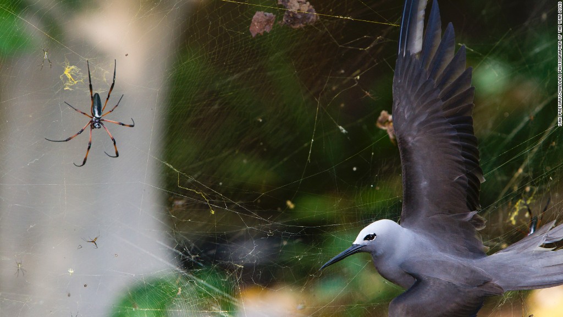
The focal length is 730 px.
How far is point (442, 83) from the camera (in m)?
0.67
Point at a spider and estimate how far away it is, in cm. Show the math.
Position in the image: (97, 115)
Edge pixels: (83, 165), (116, 60)
Span in pixels = √((116 - 83)² + (165 - 60)²) = 110 px
Physical span ≈ 10.5 cm
Distance from the camera = focal length × physical span / span in pixels = 730 × 10.5 / 110 = 69.7 cm
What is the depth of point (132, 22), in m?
0.71
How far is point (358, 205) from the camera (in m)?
0.73
